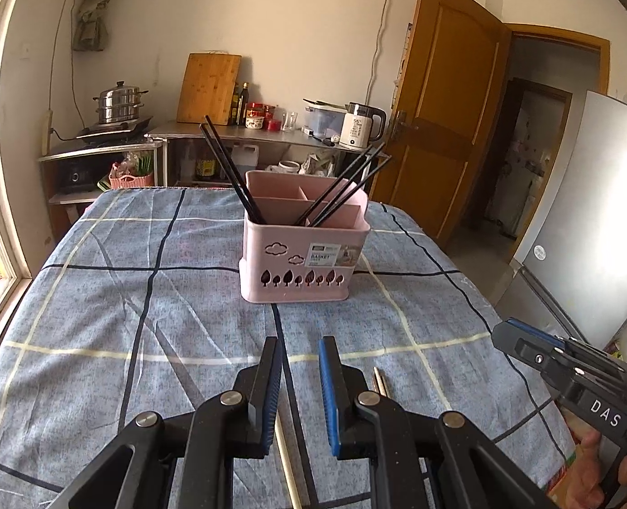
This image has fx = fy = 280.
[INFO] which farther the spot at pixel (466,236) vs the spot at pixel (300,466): spot at pixel (466,236)
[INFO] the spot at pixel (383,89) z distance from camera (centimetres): 157.1
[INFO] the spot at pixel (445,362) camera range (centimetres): 31.2
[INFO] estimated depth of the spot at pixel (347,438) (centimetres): 6.3
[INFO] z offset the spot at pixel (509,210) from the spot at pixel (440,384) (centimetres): 283.8
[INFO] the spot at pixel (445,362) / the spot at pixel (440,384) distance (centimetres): 4.0
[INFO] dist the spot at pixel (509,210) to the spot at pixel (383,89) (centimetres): 276.1
